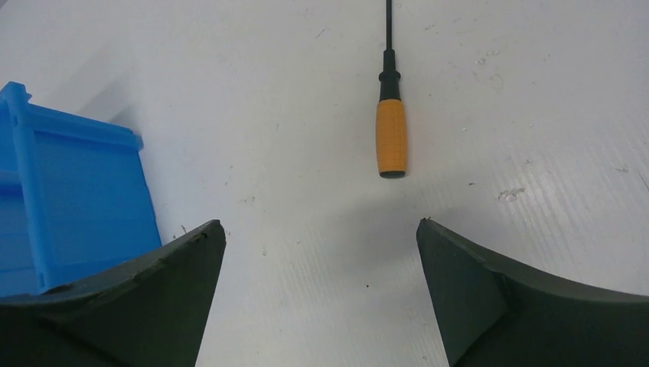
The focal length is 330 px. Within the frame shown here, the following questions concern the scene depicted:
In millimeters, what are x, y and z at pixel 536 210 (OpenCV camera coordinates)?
(135, 15, 209)

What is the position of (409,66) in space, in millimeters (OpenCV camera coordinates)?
(63, -91, 248)

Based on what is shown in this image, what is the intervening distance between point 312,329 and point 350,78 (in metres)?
0.205

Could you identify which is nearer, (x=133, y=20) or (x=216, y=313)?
(x=216, y=313)

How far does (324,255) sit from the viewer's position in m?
0.267

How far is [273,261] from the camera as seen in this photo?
0.286 m

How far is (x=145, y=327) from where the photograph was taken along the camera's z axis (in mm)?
83

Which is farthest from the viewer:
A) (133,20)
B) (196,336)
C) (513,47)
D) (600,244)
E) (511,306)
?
(133,20)

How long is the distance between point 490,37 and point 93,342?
10.36 inches

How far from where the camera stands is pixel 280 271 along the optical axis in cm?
28.2

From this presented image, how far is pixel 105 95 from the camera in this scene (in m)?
0.402

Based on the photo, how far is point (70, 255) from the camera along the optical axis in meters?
0.261

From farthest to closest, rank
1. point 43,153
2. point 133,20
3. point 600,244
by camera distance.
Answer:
1. point 133,20
2. point 43,153
3. point 600,244

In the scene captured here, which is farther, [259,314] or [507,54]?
[259,314]

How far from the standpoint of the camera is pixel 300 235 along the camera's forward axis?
10.91 inches

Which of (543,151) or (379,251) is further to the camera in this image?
(379,251)

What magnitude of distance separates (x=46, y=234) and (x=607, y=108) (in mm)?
396

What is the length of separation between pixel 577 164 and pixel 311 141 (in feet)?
0.609

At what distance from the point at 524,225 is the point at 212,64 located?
12.10 inches

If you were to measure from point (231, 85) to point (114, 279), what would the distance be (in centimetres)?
26.9

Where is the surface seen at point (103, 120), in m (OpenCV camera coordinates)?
(-0.271, -0.081, 0.401)

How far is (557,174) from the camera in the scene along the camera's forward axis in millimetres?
205

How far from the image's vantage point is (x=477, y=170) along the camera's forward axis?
224 millimetres
